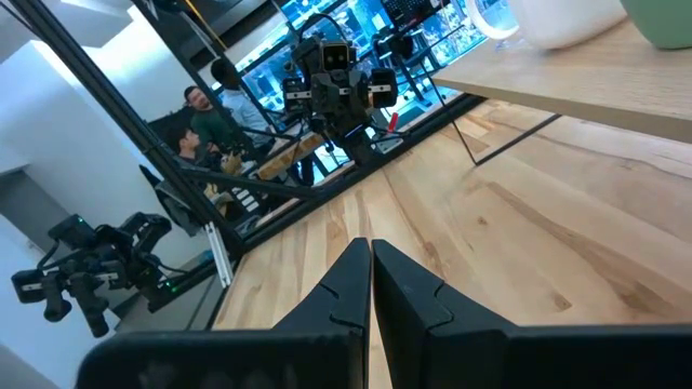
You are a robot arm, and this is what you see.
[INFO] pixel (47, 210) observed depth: 3.55 m
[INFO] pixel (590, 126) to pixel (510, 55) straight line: 0.18 m
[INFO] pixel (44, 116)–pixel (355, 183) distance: 4.01 m
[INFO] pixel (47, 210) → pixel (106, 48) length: 1.75 m
